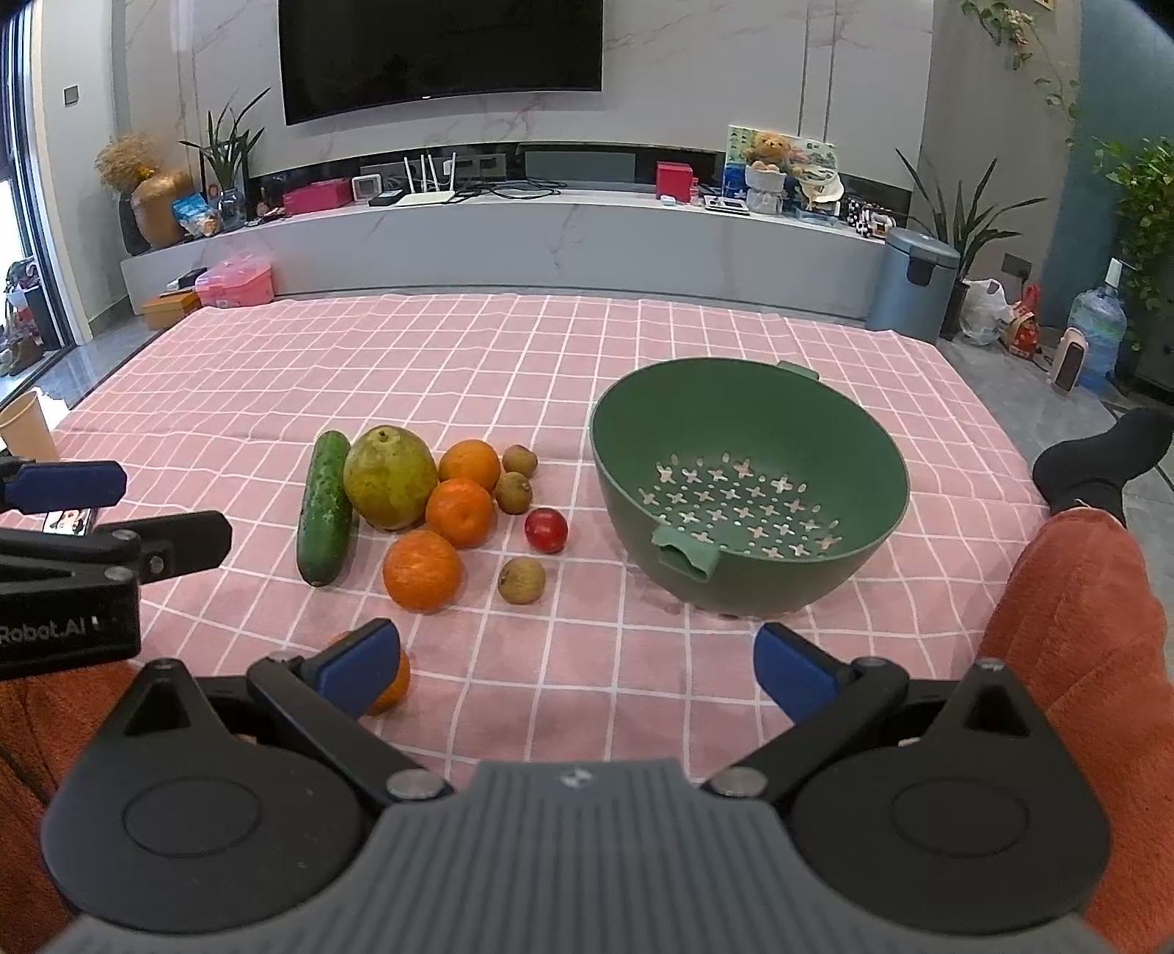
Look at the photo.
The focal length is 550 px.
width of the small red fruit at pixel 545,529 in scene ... 0.029 meters
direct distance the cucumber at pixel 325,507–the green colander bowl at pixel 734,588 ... 0.256 meters
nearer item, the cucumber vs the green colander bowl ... the green colander bowl
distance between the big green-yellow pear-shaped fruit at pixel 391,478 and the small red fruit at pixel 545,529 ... 0.101 meters
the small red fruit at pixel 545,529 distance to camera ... 0.340 meters
